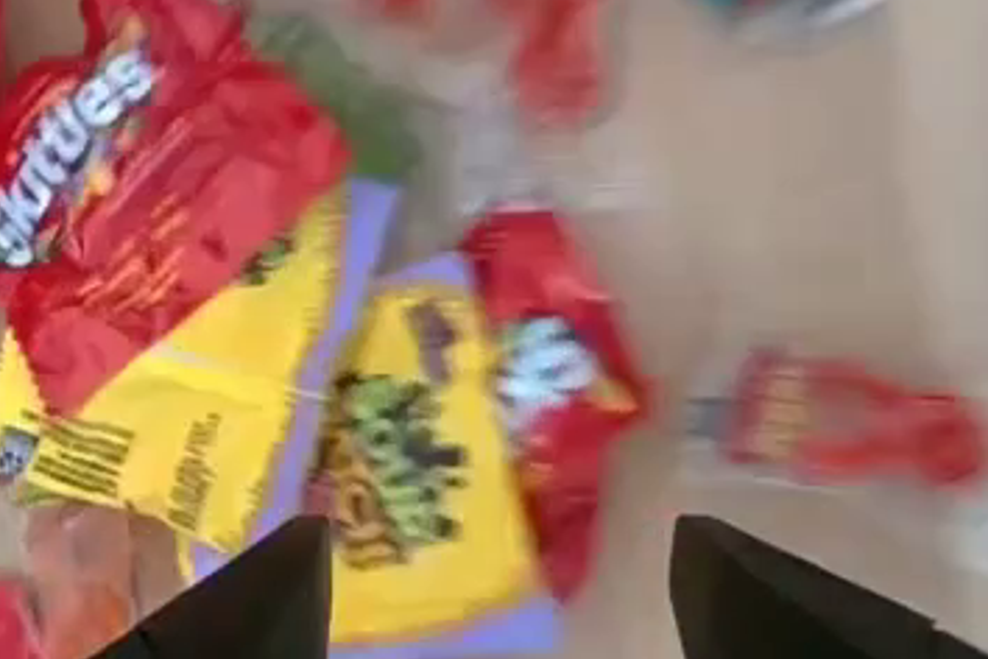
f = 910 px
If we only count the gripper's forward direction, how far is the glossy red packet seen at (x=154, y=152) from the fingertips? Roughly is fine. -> 92 mm
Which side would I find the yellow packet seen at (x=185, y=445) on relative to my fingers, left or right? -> left
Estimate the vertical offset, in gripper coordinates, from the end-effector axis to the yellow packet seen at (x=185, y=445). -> down by 21 mm
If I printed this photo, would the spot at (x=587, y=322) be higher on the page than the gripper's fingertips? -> yes
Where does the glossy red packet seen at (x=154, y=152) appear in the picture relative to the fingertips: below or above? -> above
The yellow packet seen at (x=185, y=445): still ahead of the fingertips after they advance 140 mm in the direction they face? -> no
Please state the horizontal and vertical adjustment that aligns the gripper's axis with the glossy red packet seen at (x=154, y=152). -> left by 64 mm / up by 37 mm
